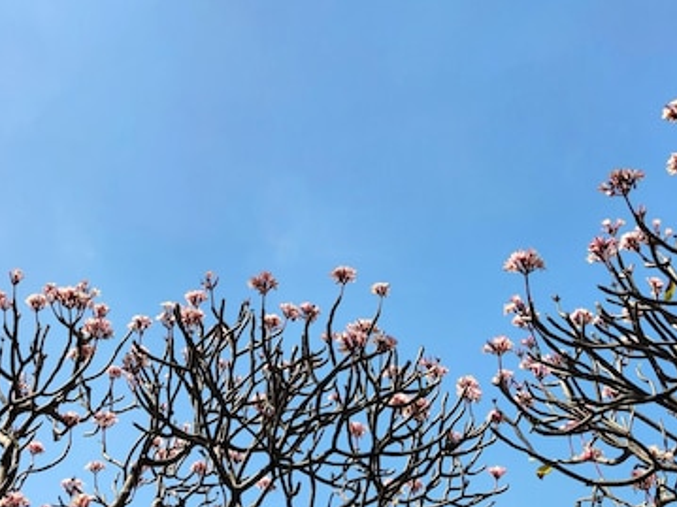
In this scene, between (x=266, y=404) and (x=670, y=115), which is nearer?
(x=670, y=115)

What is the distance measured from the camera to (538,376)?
6.53 meters

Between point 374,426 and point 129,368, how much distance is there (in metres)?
2.15

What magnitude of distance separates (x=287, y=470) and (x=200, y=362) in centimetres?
107

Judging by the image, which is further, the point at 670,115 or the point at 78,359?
the point at 78,359

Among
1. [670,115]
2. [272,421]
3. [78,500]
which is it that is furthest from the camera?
[78,500]

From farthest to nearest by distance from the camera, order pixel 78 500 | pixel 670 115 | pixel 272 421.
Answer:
pixel 78 500
pixel 272 421
pixel 670 115

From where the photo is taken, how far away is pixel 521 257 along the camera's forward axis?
18.5ft

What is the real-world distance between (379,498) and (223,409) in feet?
5.32

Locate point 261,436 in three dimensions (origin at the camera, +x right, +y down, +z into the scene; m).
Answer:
(-0.60, 1.40, 6.72)

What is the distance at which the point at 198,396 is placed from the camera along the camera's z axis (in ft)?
22.4

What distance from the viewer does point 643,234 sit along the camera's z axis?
205 inches

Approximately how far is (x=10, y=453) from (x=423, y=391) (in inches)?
131

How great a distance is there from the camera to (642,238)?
5.62m

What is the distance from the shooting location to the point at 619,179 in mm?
5212

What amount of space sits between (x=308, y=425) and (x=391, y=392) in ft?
2.50

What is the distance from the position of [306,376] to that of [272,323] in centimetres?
63

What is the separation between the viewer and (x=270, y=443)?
21.5 ft

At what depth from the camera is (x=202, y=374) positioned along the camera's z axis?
684 centimetres

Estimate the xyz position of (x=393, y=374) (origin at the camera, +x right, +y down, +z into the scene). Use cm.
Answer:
(47, 104, 759)

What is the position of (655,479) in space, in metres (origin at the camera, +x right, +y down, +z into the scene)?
(2.25, 1.61, 6.35)

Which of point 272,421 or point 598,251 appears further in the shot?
point 272,421

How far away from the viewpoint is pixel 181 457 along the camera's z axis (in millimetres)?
6857
